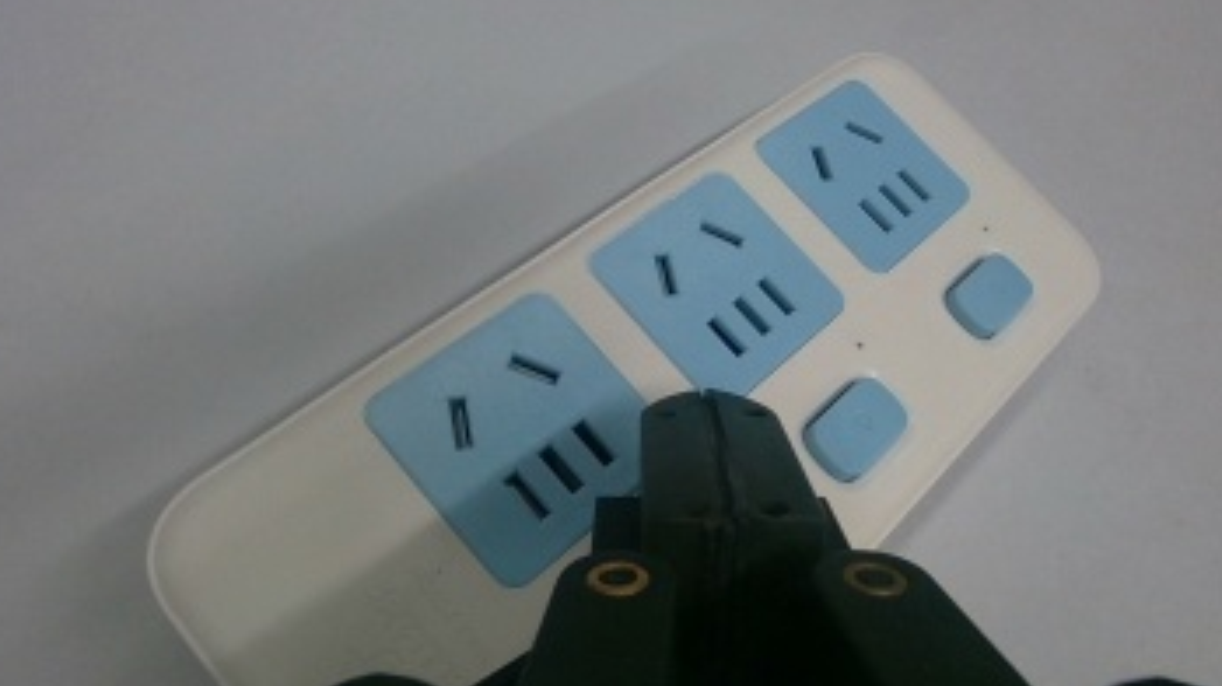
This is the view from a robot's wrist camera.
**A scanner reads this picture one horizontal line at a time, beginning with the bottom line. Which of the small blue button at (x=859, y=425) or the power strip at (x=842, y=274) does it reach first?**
the small blue button

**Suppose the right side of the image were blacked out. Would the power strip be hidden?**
yes

